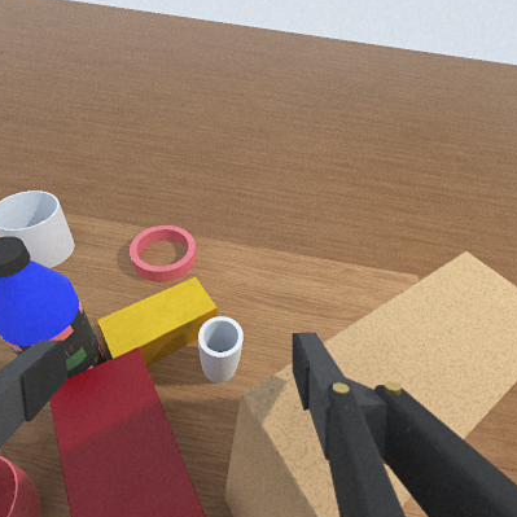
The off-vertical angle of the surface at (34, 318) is 26°.
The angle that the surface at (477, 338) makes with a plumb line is 90°.
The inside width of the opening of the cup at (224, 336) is 37 millimeters.
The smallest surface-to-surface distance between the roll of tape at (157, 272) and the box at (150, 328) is 46 millimeters.
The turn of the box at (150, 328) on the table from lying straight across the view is 35°.
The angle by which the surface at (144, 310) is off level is 0°.
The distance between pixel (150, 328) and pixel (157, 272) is 109 millimeters.
